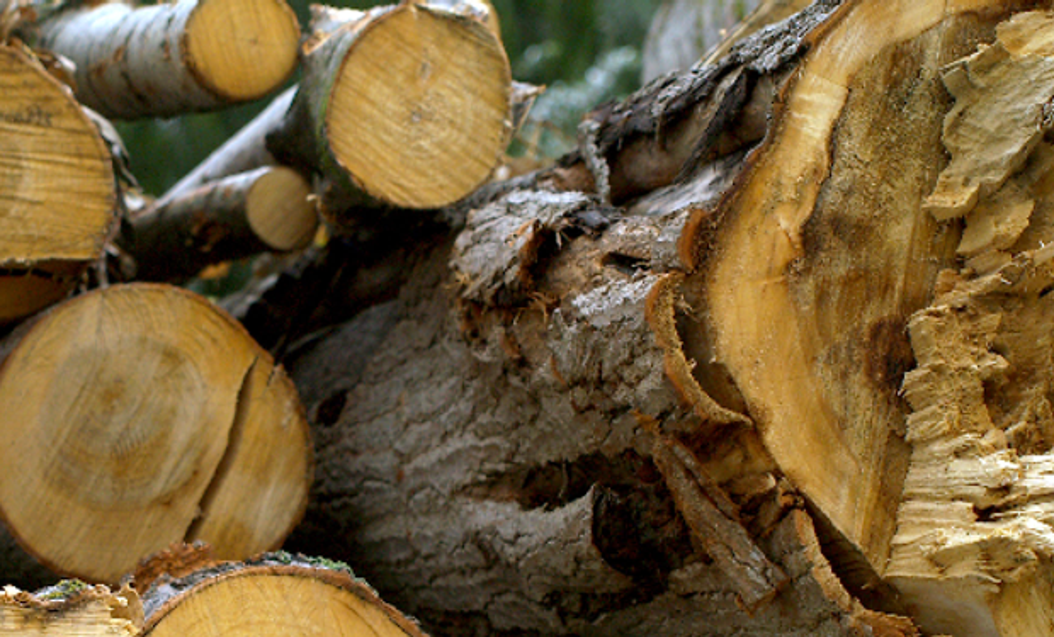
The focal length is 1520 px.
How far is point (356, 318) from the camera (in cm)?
174.3
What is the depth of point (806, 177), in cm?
125.6
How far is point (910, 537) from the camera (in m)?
1.216
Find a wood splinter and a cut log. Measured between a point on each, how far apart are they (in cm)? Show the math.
Wood splinter: pixel (716, 525), depth ≈ 124.8 cm
Cut log: pixel (221, 225), depth ≈ 174.8 cm
Gap across the image ≈ 57.8 cm
Depth gap = 174.8 − 124.8 = 50.0 cm
Distance = √(gap across the image² + depth gap²) = √(57.8² + 50.0²) = 76.4 cm
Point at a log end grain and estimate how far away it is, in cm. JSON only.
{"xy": [283, 209], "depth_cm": 172.5}
